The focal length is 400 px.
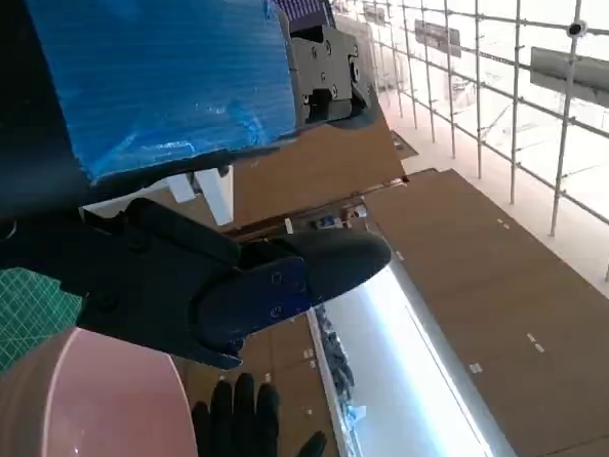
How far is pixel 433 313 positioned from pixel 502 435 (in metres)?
0.760

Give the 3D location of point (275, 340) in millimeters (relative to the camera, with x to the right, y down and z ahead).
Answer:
(-182, 700, 2509)

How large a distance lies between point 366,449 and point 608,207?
223.9 centimetres

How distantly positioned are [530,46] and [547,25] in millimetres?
314

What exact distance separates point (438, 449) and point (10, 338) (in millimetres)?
2288

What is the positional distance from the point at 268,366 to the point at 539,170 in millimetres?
2642

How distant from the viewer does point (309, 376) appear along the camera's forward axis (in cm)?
225.6

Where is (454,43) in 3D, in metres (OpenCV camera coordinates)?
(1.456, -1.795, 3.857)

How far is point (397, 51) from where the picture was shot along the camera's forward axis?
4.749 meters

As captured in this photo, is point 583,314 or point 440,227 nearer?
point 583,314

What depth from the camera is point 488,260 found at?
2598 mm

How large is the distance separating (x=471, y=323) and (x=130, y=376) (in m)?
2.218

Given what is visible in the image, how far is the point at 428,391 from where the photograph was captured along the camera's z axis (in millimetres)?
2361

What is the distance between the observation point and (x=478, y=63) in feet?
11.320

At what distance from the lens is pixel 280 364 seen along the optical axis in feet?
7.733

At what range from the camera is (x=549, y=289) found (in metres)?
2.291

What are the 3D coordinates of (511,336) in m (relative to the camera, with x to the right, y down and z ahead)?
(1.092, 0.572, 2.104)

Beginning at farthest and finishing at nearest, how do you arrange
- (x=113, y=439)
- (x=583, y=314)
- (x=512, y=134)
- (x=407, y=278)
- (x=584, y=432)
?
(x=512, y=134)
(x=407, y=278)
(x=583, y=314)
(x=584, y=432)
(x=113, y=439)

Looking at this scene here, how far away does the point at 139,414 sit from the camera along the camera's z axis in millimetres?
353

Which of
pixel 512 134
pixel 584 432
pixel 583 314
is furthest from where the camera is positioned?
pixel 512 134

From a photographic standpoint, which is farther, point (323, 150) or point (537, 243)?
point (323, 150)

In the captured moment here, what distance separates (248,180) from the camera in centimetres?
387.3

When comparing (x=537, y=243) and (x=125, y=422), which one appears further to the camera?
(x=537, y=243)
